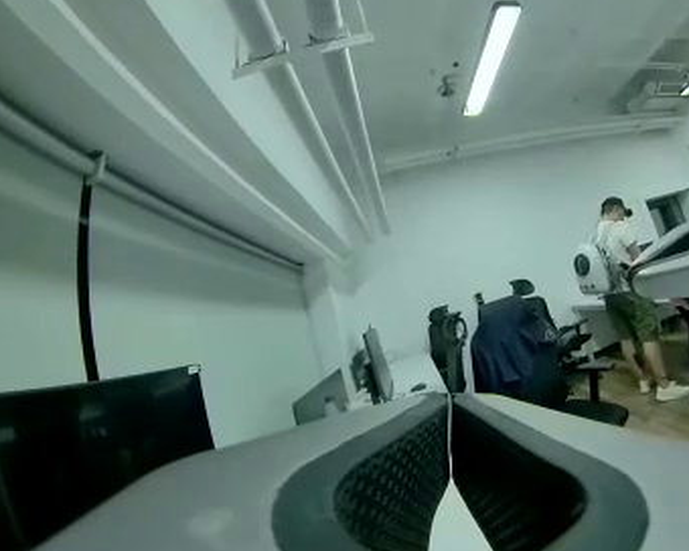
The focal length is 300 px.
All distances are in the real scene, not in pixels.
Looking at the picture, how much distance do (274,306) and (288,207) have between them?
1.897 feet

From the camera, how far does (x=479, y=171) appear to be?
3.202 meters

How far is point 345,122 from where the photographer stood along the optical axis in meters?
1.186

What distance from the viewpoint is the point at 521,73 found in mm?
2416

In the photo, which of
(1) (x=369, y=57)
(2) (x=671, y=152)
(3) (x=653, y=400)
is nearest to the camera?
(3) (x=653, y=400)

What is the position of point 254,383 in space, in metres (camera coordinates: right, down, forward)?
(-0.414, 0.481, 1.397)

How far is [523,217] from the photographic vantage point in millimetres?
3007

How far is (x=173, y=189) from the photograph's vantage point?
3.363ft

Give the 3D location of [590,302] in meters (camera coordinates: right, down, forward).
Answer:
(2.538, 0.352, 2.537)

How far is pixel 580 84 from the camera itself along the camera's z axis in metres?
2.513

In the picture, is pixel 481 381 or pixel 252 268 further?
pixel 252 268

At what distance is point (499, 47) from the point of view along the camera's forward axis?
62.50 inches

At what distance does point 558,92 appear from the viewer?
8.767 ft

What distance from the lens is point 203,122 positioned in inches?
39.23

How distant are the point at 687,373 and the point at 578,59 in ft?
10.917

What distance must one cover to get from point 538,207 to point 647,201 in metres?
1.809

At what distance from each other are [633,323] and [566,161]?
2.400 metres

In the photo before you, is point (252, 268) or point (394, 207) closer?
point (252, 268)

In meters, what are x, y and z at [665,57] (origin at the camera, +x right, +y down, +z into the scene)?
(3.720, -2.718, 1.819)

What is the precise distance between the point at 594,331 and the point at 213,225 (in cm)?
358.9

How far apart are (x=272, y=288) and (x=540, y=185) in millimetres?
3150

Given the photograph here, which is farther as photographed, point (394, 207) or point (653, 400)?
point (394, 207)

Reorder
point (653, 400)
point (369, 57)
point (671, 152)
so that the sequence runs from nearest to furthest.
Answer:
point (653, 400) → point (369, 57) → point (671, 152)
